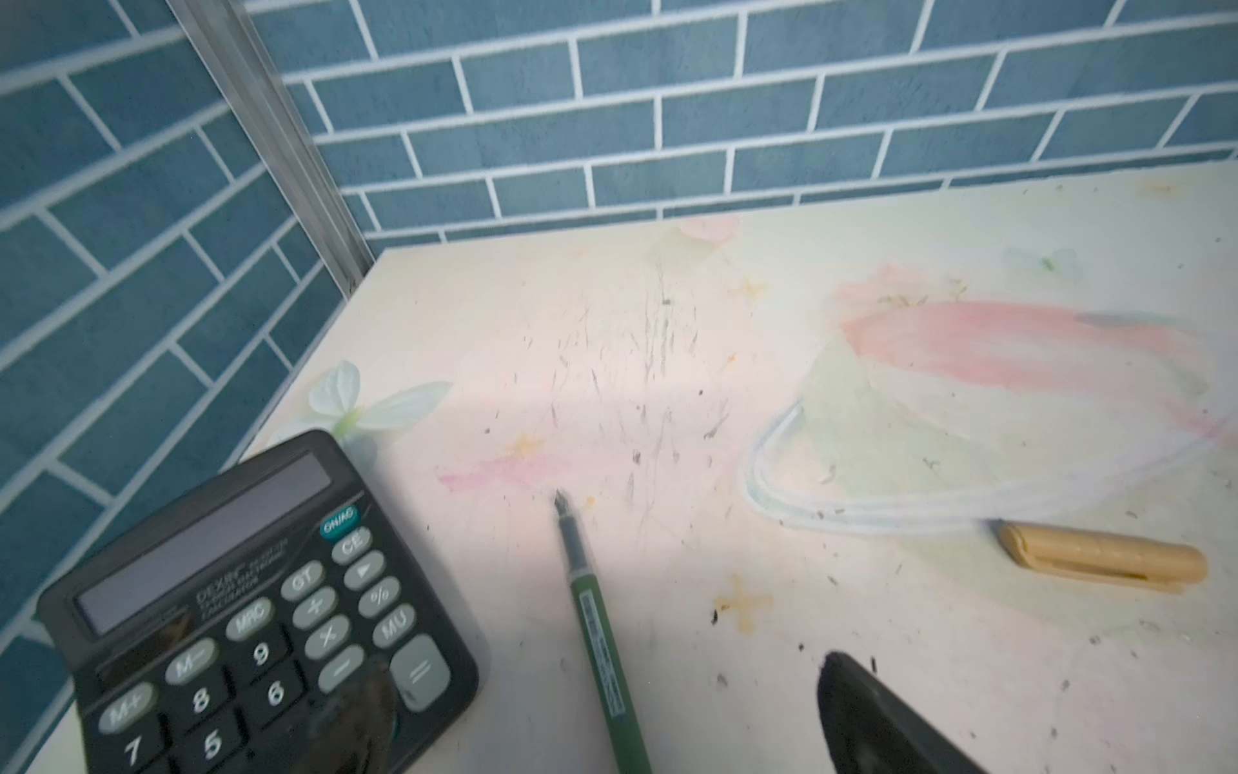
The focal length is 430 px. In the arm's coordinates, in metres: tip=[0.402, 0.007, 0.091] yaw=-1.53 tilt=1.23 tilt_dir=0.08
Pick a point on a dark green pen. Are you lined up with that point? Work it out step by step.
Dark green pen: at (603, 644)
Going straight down, the gripper lands at: (621, 745)
Error right in the picture: about -0.005 m
Error up in the picture: about 0.029 m
Picture right, in the arm's axes = (cos(yaw), sin(yaw)) = (cos(-1.53), sin(-1.53)) = (0.041, -0.999)
Picture up, in the arm's axes = (-sin(yaw), cos(yaw)) = (0.999, 0.041)
Move = error right * picture right + error up * picture up = -0.005 * (0.041, -0.999) + 0.029 * (0.999, 0.041) = (0.029, 0.006) m
Goal = tip + move = (0.402, 0.007) + (0.029, 0.006) = (0.431, 0.013) m
Length of the move = sqrt(0.029^2 + 0.006^2) = 0.030 m
Lined up (within 0.02 m)? 0.030 >= 0.02, so no
